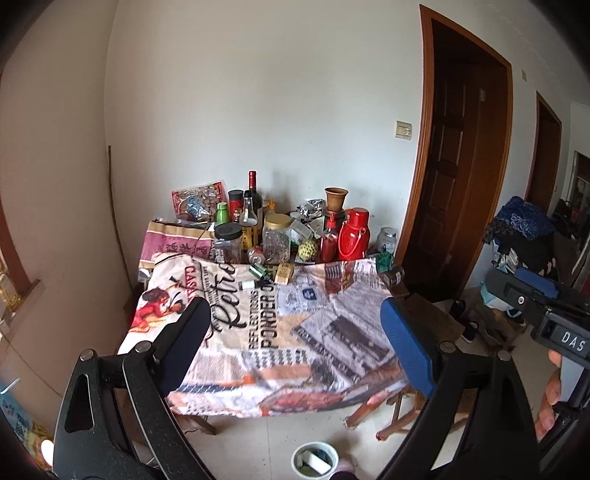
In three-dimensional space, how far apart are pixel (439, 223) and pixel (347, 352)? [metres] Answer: 1.686 metres.
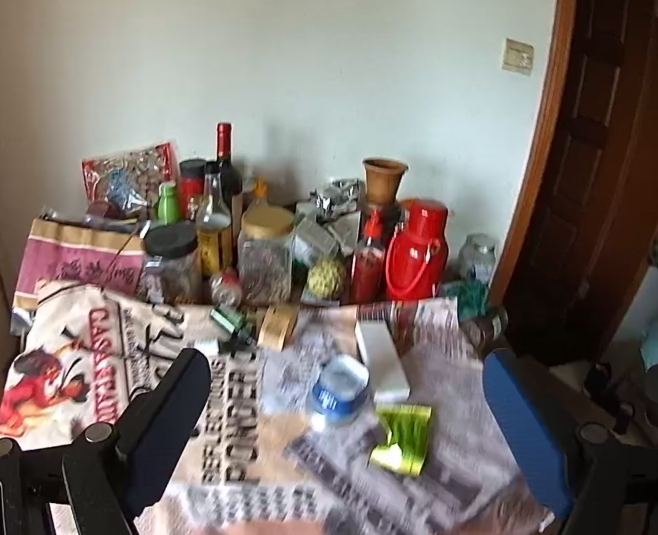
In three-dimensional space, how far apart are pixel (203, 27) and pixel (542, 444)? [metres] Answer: 0.856 metres.
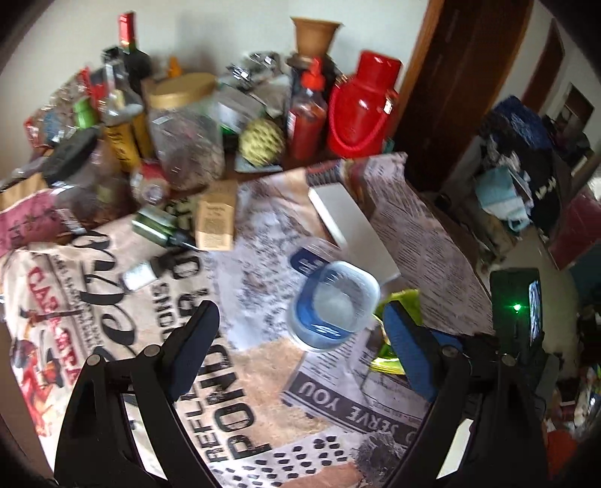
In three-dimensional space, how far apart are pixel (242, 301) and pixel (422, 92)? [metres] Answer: 1.663 metres.
